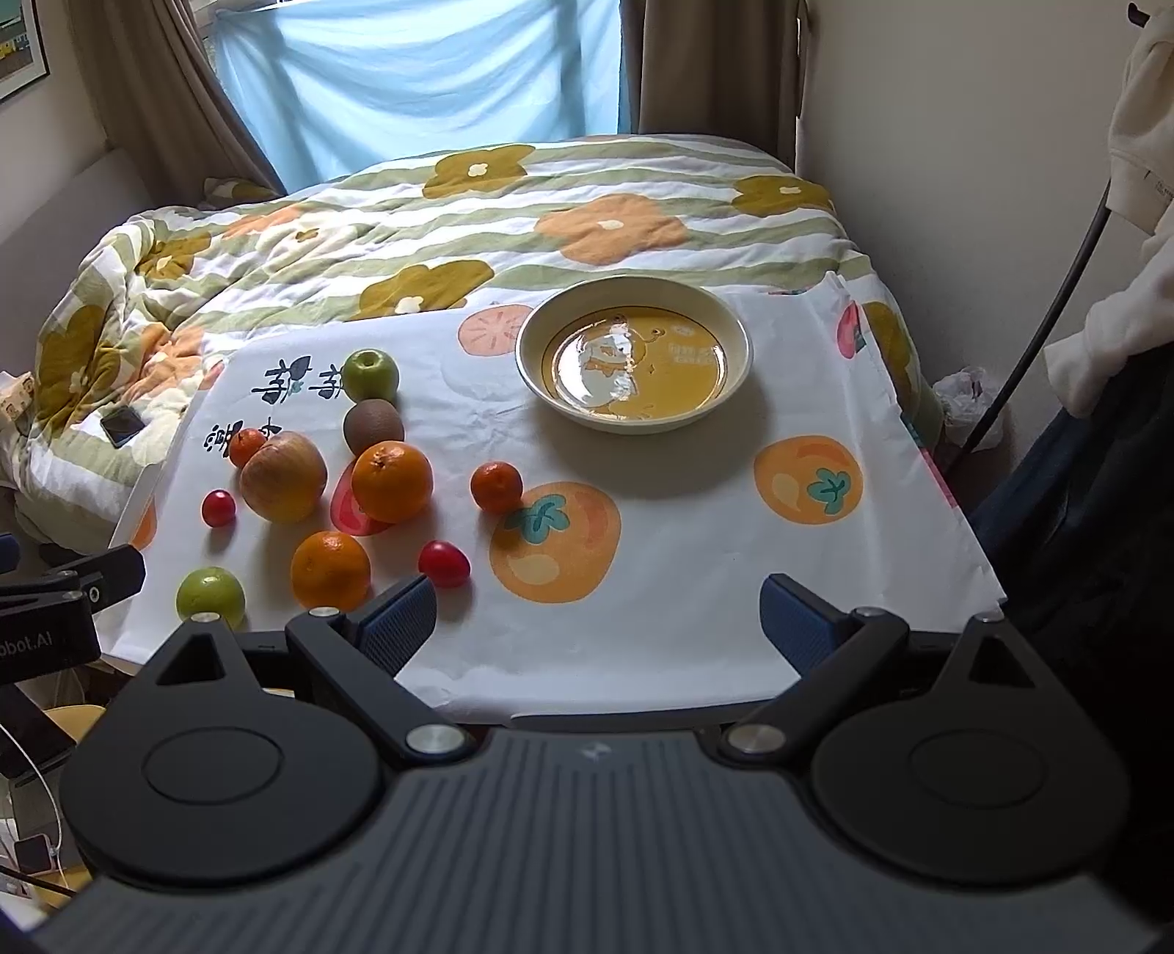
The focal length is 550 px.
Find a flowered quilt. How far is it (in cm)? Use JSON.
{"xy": [503, 223], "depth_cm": 103.5}
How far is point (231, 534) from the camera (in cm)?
39.0
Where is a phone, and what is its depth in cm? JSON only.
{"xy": [124, 422], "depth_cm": 77.3}
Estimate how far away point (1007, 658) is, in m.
0.066
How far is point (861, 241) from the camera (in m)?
1.173
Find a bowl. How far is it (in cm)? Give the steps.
Pixel: (621, 352)
Edges: (515, 355), (751, 355)
Size in the image = 751 - 515 = 236 px
Actual size ≈ 19.8 cm
Distance from the camera = focal length × actual size / size in the image = 550 × 19.8 / 236 = 46.1 cm
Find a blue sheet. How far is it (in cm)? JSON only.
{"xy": [340, 87], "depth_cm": 131.4}
